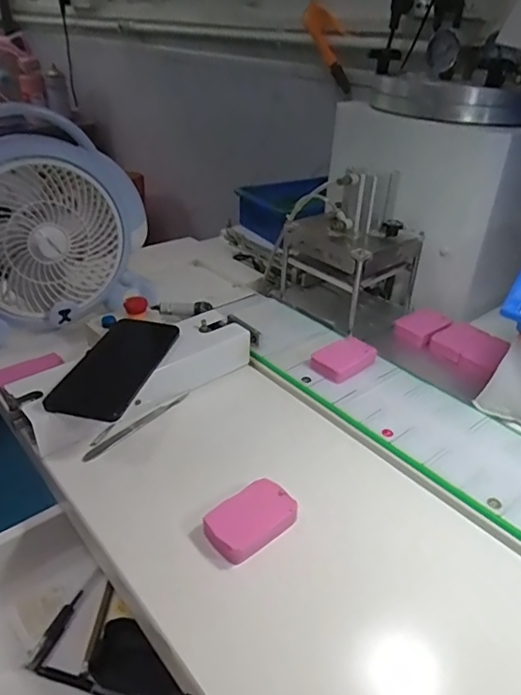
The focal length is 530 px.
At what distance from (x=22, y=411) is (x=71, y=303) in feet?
0.709

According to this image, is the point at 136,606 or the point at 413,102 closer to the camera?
the point at 136,606

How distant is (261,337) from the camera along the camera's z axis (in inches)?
25.33

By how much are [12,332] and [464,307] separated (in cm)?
60.5

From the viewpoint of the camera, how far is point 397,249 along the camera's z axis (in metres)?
0.676

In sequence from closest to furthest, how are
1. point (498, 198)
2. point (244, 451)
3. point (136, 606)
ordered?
point (136, 606) → point (244, 451) → point (498, 198)

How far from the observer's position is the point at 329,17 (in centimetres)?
111.0

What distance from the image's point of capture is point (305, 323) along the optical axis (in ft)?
2.358

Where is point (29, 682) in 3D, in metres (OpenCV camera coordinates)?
(-0.189, 0.274, 0.432)

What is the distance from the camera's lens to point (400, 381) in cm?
60.3

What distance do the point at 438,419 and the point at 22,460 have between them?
142.1 cm

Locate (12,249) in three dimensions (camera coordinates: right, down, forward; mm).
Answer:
(-296, -117, 632)

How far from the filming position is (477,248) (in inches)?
27.81

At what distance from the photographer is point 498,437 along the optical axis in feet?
1.720

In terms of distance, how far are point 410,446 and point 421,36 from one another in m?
0.771

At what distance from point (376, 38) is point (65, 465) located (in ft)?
3.413

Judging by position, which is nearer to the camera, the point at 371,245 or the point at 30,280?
the point at 30,280

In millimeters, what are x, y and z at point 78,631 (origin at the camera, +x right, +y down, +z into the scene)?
(-160, 250, 465)

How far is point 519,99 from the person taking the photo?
693 mm

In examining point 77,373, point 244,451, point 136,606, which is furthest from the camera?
point 244,451

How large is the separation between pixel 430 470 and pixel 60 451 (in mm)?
347

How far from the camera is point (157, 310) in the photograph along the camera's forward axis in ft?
2.358

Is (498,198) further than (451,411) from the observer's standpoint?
Yes
